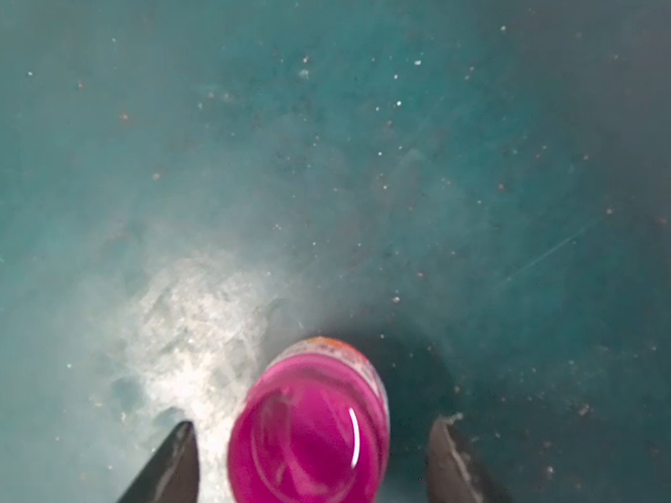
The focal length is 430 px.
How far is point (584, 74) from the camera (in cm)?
11.5
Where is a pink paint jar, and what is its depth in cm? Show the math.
Position in the image: (315, 462)
Edge pixels: (238, 417), (384, 472)
Apparent span = √((384 − 238)² + (472 − 417)²) = 156 px
True span ≈ 3.0 cm
Depth = focal length × true span / apparent span = 430 × 3.0 / 156 = 8.3 cm
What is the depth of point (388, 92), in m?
0.123
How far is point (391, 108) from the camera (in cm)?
12.2
